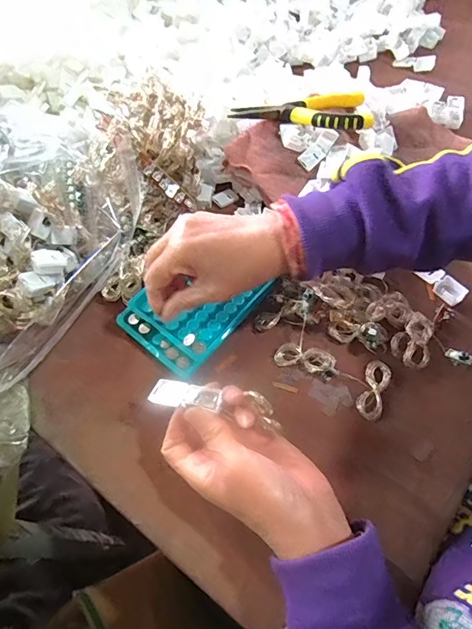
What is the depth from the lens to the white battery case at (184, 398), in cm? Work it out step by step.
Edges: (150, 392), (222, 401)
Physical size across the view ≈ 5.4 cm
Size in pixels = √((222 - 150)² + (401 - 392)²) = 73 px
Focal length ≈ 420 px
Distance from the camera = focal length · physical size / size in pixels = 420 · 5.4 / 73 = 31.1 cm
